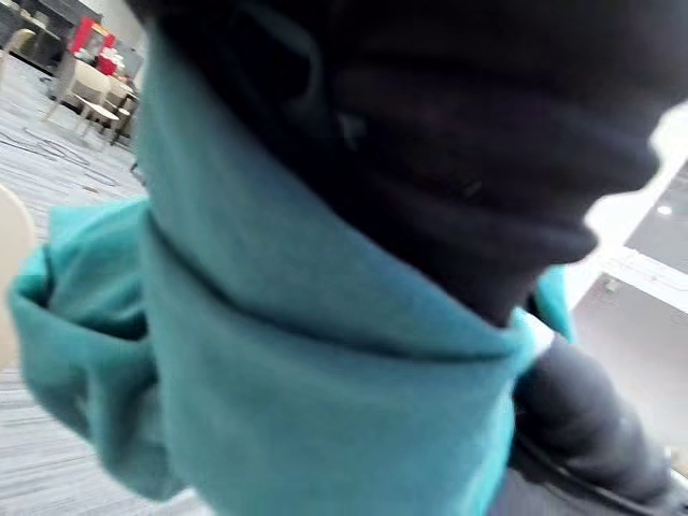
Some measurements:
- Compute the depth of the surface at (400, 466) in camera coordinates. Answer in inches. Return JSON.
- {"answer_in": 2.8}
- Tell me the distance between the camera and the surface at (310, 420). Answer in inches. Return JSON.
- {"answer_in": 2.6}
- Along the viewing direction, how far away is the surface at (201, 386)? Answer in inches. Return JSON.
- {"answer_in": 2.7}
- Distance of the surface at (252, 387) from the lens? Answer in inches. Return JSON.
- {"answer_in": 2.6}
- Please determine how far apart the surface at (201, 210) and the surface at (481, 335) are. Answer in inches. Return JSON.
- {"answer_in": 3.0}
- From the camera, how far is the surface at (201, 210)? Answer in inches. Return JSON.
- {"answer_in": 3.0}
